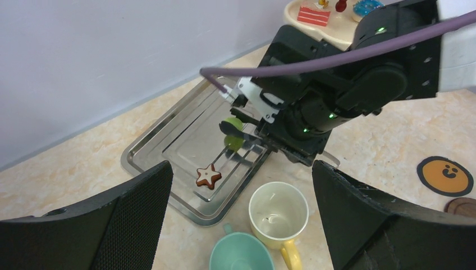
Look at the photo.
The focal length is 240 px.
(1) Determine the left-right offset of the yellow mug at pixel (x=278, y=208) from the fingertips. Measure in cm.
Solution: It's 5.9 cm right.
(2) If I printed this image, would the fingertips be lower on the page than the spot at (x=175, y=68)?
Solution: Yes.
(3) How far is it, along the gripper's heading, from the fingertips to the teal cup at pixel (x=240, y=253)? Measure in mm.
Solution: Approximately 17 mm.
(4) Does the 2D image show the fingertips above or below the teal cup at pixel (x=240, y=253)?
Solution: The fingertips appear above the teal cup at pixel (x=240, y=253) in the 2D image.
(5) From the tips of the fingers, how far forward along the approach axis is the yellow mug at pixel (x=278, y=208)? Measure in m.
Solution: 0.080 m from the fingertips.
